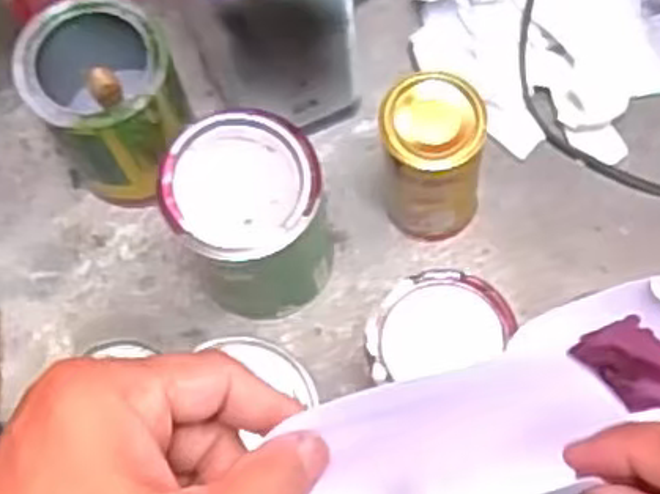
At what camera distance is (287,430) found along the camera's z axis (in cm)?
28.5

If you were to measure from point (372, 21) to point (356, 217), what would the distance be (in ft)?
0.59

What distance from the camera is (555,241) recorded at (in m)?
0.77

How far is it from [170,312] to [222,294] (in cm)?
4.4

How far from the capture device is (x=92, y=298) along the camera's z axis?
0.79 metres

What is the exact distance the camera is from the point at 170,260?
0.79 meters

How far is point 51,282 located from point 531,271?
14.84 inches

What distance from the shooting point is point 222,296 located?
0.76 metres

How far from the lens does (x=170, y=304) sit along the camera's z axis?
2.537 ft

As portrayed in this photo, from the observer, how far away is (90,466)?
0.25 meters

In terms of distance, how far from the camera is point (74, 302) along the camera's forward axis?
78.4cm

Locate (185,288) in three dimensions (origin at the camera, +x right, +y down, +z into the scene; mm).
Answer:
(-111, 34, 778)

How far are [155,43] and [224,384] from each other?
0.47m

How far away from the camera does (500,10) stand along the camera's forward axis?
80.7 cm

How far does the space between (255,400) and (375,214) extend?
1.662ft

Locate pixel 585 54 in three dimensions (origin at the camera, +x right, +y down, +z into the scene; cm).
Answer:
(20.6, -15.3, 79.7)

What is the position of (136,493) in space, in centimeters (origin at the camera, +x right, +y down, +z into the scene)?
(-4.9, 6.4, 25.1)
